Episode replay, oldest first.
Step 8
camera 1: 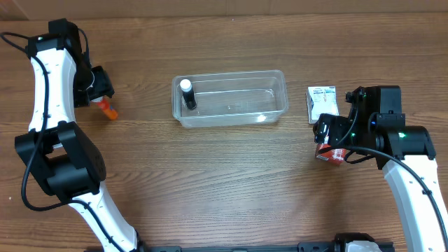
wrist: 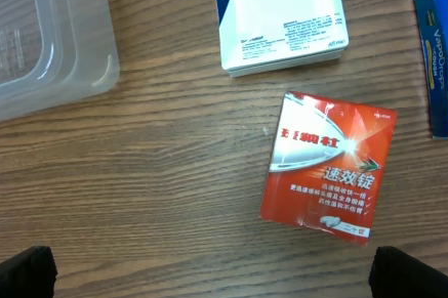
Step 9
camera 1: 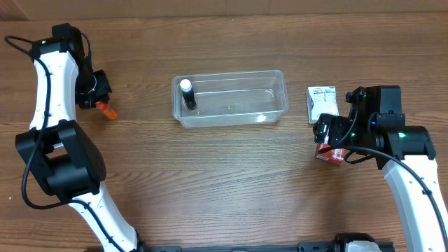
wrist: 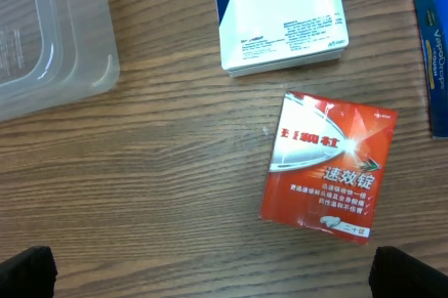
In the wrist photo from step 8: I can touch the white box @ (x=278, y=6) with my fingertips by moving 0.043 m to the right, 0.063 m up and 0.155 m forward.
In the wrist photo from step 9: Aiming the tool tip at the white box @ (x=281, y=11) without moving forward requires 0.045 m to the right and 0.060 m up.
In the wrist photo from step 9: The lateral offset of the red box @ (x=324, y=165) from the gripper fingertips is 0.073 m to the right.
